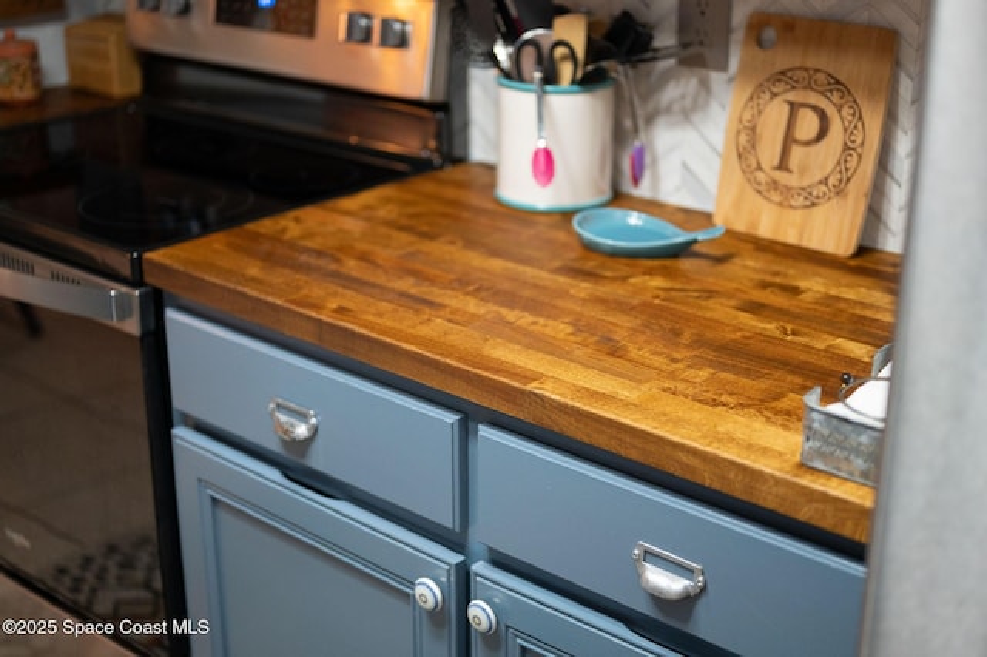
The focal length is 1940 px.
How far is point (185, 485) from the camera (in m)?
2.55
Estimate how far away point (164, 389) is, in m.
2.54
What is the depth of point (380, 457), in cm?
228.5
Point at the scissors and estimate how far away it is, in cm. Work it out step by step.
Pixel: (545, 57)
Edge pixels: (514, 45), (576, 70)
Apparent span = √((576 − 514)² + (70 − 45)²) = 67 px
Real span ≈ 8.8 cm
Distance = focal length × real span / apparent span = 1940 × 8.8 / 67 = 254.8 cm
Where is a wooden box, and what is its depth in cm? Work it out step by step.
Pixel: (102, 57)
Edge pixels: (80, 22), (125, 96)
Apparent span = √((125 − 80)² + (96 − 22)²) = 87 px
Real span ≈ 14.5 cm
Distance = focal length × real span / apparent span = 1940 × 14.5 / 87 = 323.3 cm
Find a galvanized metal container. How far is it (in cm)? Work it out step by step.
Pixel: (842, 437)
Edge pixels: (836, 474), (878, 350)
Apparent span = √((878 − 836)² + (474 − 350)²) = 131 px
Real span ≈ 12.9 cm
Distance = focal length × real span / apparent span = 1940 × 12.9 / 131 = 191.0 cm
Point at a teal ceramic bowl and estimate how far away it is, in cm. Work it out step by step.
Pixel: (636, 233)
Edge pixels: (572, 227), (722, 233)
Apparent span = √((722 − 572)² + (233 − 227)²) = 150 px
Real span ≈ 19.5 cm
Distance = focal length × real span / apparent span = 1940 × 19.5 / 150 = 252.2 cm
